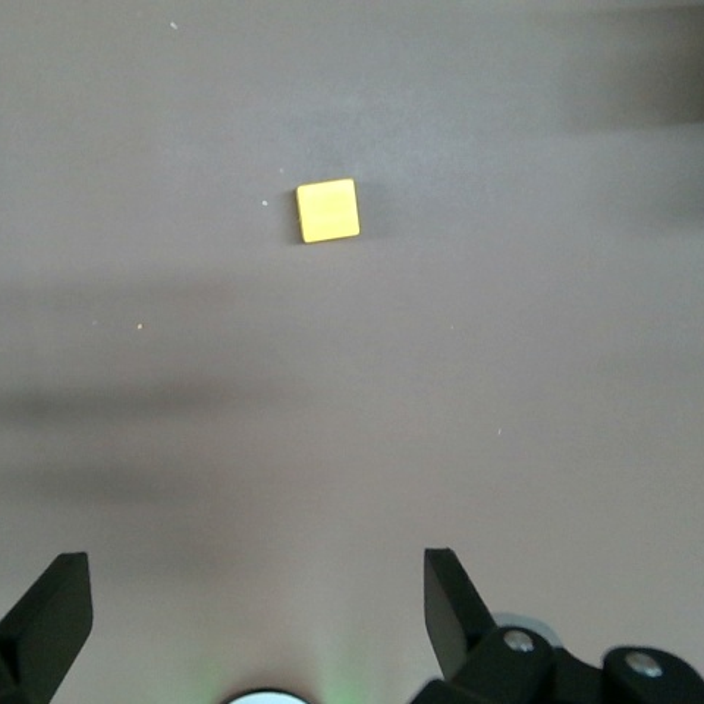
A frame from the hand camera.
1. In the wrist cam, what up/down offset separates the end effector's pointing axis from the yellow block? Answer in metres. Roughly is fine.
0.15 metres up in the tool frame.
2. gripper pushed 0.22 metres where it points... still short of the yellow block? Return a boolean.
true
3. By how much, and which way, is the yellow block off to the side of the gripper? Answer in metres. Roughly is fine.
About 0.04 metres right, I think.
